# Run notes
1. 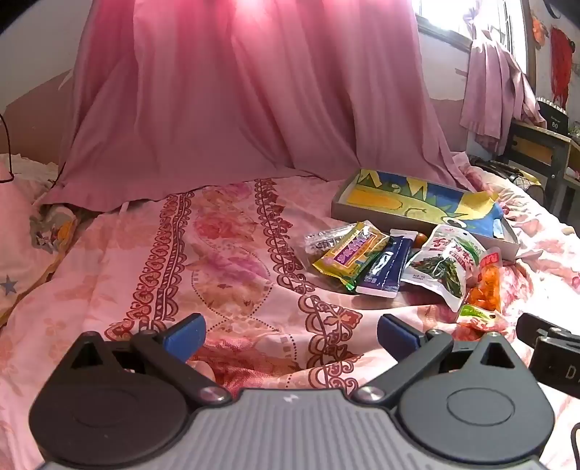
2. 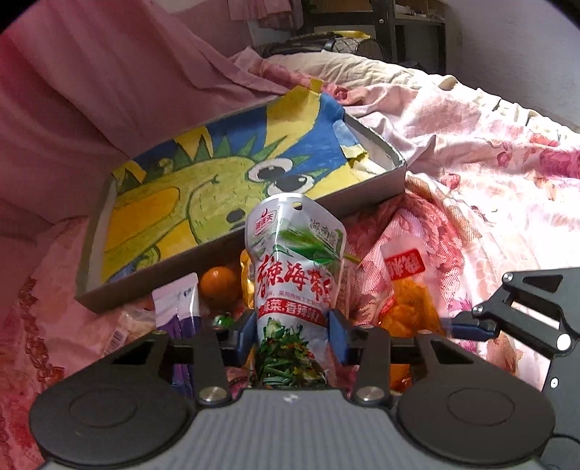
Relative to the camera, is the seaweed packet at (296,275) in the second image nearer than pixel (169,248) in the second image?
Yep.
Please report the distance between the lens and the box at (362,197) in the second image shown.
23.0 cm.
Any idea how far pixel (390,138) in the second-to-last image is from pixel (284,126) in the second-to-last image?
33.6 cm.
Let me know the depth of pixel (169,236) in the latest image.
27.6 cm.
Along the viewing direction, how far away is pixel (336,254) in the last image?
16.7 cm.
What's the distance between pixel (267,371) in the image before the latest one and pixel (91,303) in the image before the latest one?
19.8 cm.
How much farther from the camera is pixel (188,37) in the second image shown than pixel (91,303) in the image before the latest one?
16.1 cm.
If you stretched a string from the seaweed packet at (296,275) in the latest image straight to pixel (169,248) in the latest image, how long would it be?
18.1 cm.
